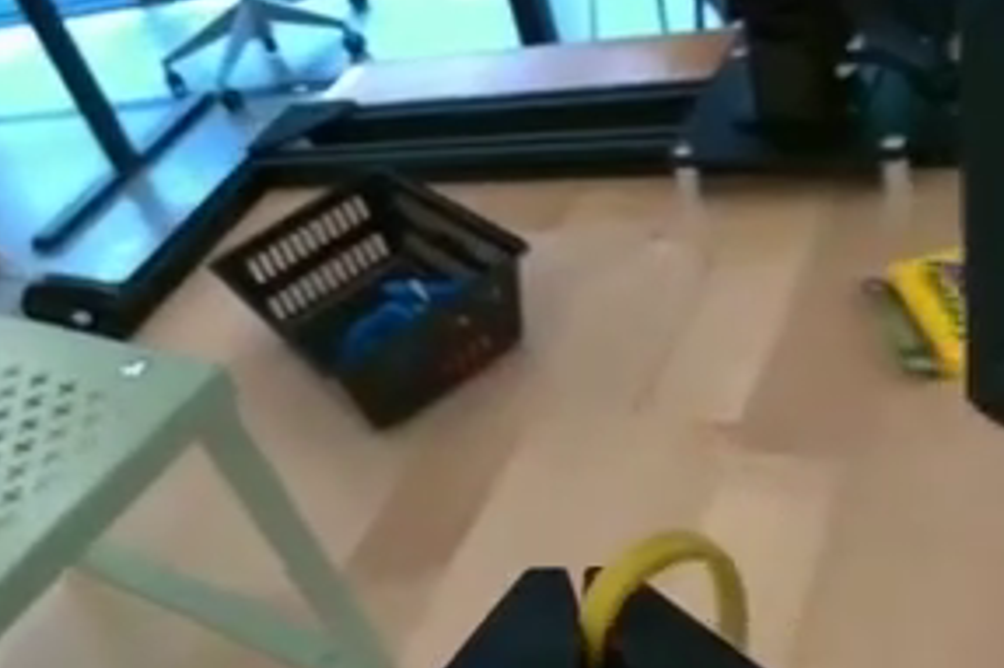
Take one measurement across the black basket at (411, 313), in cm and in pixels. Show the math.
Actual size ≈ 11.3 cm
Edge pixels: (310, 356), (458, 207)
Apparent size = √((458 - 310)² + (356 - 207)²) = 210 px
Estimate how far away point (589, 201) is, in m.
0.635
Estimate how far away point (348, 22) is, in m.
3.332
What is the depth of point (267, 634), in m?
0.461
